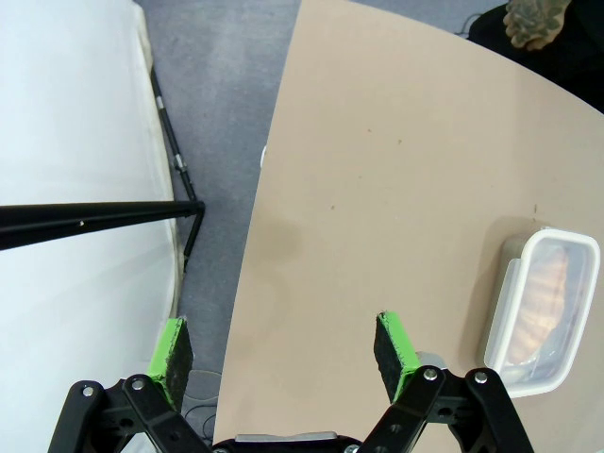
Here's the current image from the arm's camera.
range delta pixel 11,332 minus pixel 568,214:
16.8cm
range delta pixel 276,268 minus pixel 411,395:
26.1cm
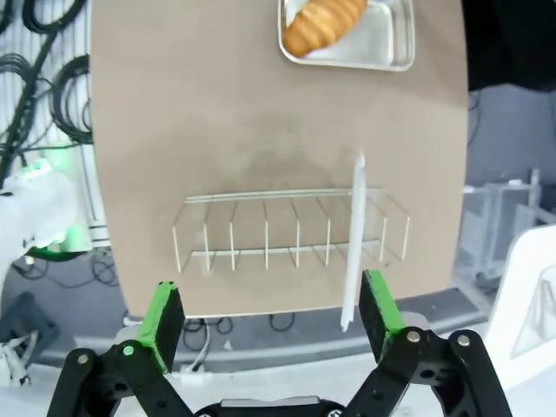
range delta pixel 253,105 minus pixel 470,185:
-105.9cm
